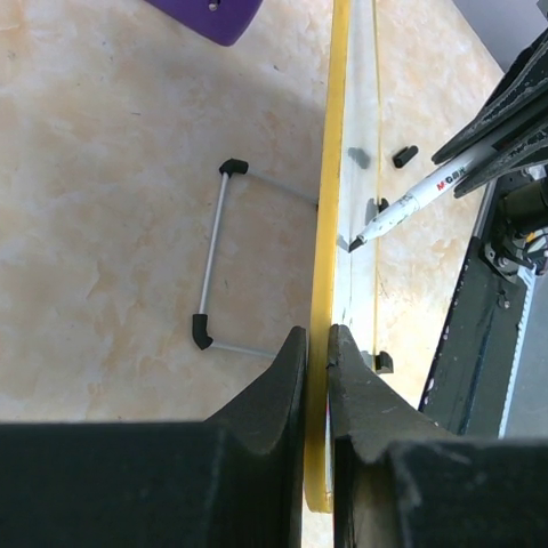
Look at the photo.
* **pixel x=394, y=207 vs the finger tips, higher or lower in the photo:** higher
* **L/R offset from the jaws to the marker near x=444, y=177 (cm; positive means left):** -5
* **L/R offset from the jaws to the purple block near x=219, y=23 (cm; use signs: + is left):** 8
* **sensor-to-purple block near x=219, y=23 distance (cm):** 40
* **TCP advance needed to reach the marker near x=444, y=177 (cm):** 9
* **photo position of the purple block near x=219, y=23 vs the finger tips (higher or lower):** higher
